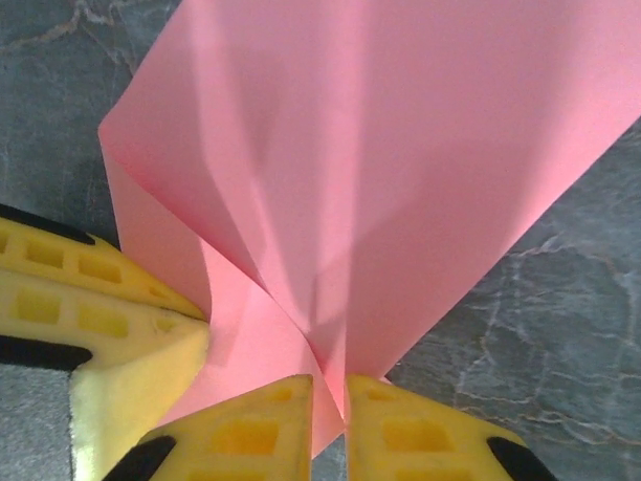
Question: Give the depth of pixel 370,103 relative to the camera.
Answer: The camera is 4 in from pixel 370,103.

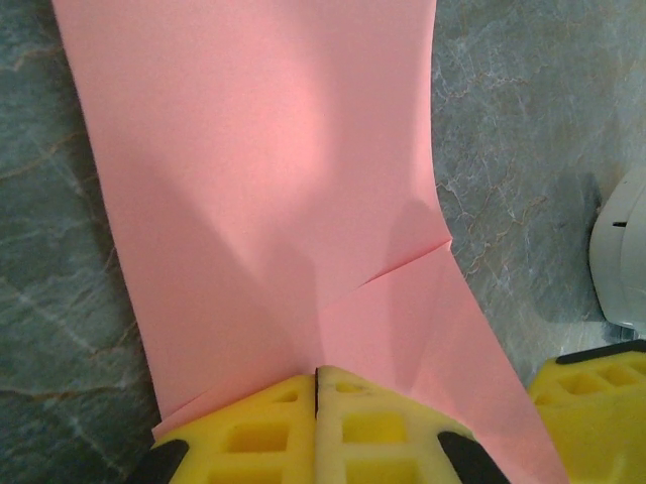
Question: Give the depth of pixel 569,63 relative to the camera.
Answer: The camera is 8 in from pixel 569,63.

